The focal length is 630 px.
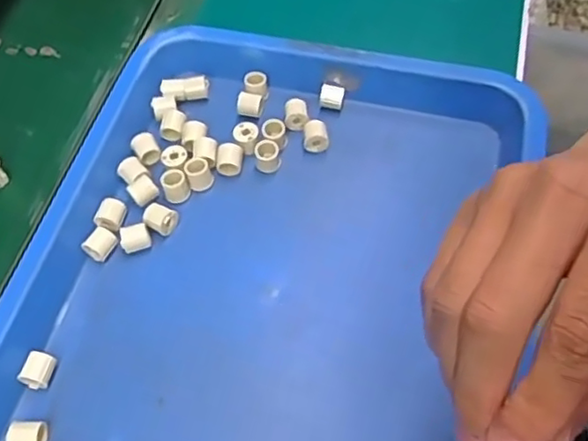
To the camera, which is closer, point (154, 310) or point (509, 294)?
point (509, 294)

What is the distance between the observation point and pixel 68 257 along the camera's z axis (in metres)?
0.458

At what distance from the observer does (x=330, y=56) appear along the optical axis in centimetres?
52.2

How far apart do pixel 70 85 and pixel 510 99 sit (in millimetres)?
387

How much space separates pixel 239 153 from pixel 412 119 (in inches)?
5.94

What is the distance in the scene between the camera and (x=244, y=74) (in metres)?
0.547

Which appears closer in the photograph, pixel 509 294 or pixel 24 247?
pixel 509 294

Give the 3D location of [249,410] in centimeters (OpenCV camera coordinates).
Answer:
(-3.0, 12.6, 41.6)

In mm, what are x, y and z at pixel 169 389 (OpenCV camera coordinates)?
(-83, 113, 419)

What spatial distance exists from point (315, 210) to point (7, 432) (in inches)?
10.21

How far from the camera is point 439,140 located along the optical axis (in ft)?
1.696

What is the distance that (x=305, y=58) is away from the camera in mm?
527

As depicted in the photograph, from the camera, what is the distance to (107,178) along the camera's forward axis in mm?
507

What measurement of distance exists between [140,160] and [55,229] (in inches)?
3.47

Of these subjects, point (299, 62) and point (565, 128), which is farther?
point (565, 128)

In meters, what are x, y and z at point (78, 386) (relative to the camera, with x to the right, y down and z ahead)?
(-0.143, 0.111, 0.418)

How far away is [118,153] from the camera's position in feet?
1.699

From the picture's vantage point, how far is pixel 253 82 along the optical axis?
1.756 feet

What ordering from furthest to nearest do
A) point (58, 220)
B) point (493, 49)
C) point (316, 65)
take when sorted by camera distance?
point (493, 49)
point (316, 65)
point (58, 220)

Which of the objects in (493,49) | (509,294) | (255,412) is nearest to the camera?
(509,294)

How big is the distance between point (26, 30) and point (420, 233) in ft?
1.422

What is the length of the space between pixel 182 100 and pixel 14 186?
156 mm

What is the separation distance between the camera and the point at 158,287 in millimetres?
455
